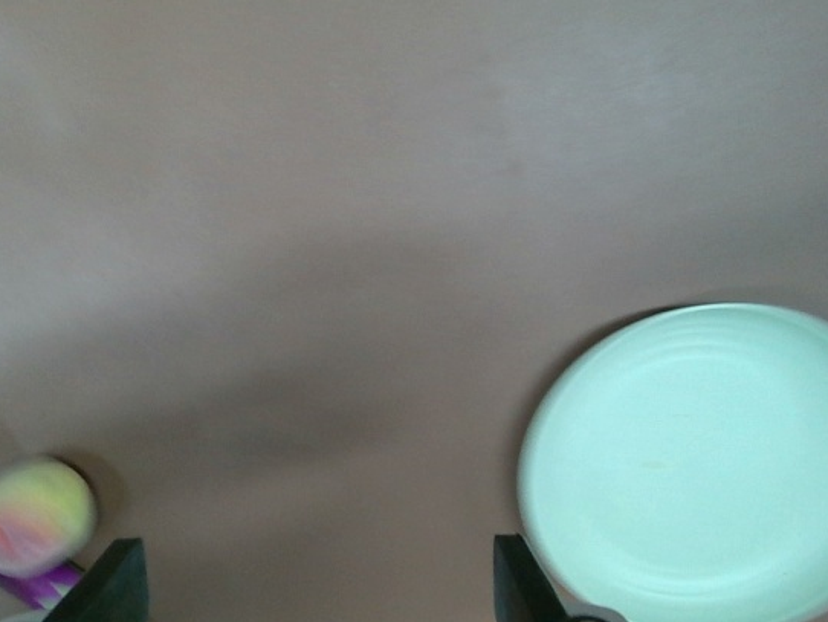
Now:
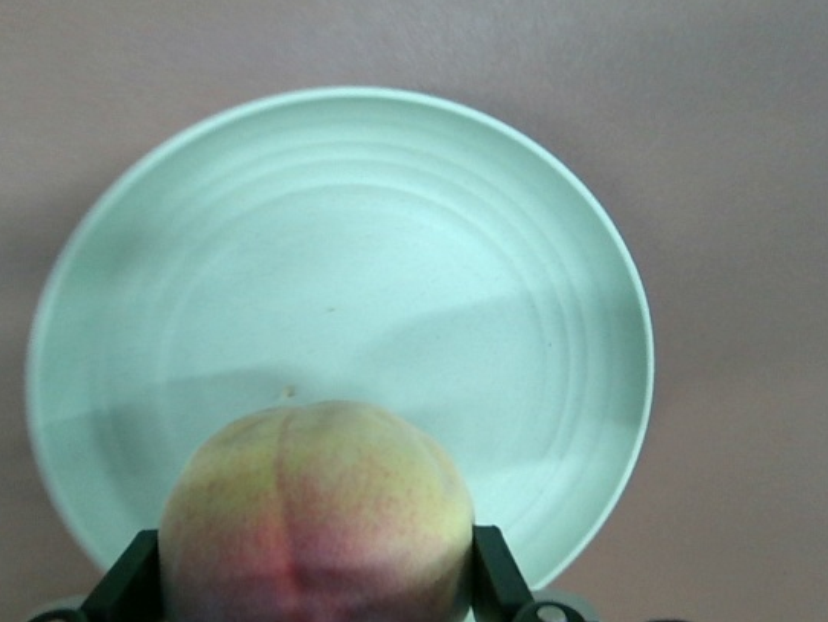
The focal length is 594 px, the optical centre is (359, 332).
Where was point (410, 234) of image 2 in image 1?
[727, 371]
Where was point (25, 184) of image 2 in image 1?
[508, 355]
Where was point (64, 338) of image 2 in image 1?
[535, 437]
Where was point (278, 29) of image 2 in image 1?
[649, 270]
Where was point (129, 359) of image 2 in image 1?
[562, 447]
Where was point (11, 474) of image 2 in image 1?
[480, 513]
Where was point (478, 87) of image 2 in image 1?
[766, 288]
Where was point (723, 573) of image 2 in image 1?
out of view
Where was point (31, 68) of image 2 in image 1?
[518, 299]
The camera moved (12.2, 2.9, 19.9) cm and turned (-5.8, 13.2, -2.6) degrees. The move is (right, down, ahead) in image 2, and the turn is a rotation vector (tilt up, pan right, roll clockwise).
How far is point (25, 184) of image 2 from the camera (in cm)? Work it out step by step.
Match in image 1: (508, 355)
Lens distortion: small
Corrected for the turn = (508, 355) rotated by (5.8, -13.2, 2.6) degrees = (368, 298)
Disparity in x = 368 - 25 = 343 px
Pixels from centre = 368 - 359 = 9 px
Depth = (focal length * move right - pixels from centre * move ahead) / disparity = (594 * 12.2 - 9 * 19.9) / 343 = (7246.8 - 179.1) / 343 = 7067.7 / 343 = 20.6 cm
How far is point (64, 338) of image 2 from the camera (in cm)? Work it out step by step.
Match in image 1: (535, 437)
Lens distortion: small
Corrected for the turn = (535, 437) rotated by (5.8, -13.2, 2.6) degrees = (389, 377)
Disparity in x = 389 - 64 = 325 px
Pixels from centre = 389 - 359 = 30 px
Depth = (focal length * move right - pixels from centre * move ahead) / disparity = (594 * 12.2 - 30 * 19.9) / 325 = (7246.8 - 597) / 325 = 6649.8 / 325 = 20.5 cm
